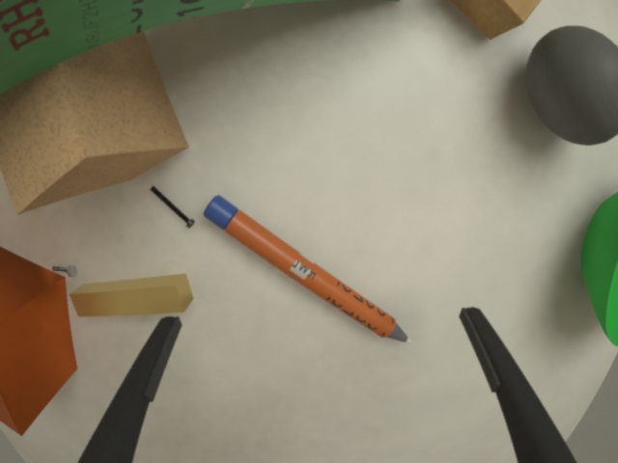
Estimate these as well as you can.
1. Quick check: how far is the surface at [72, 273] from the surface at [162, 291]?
67 mm.
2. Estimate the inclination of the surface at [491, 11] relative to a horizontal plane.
90°.
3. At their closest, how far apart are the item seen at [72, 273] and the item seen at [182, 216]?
73 mm.
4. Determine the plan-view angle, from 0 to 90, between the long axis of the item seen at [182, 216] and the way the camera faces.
46°.
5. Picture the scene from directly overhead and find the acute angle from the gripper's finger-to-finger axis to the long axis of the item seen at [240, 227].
39°.
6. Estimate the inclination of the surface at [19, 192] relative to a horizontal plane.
0°.
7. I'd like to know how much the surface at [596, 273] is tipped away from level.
65°.
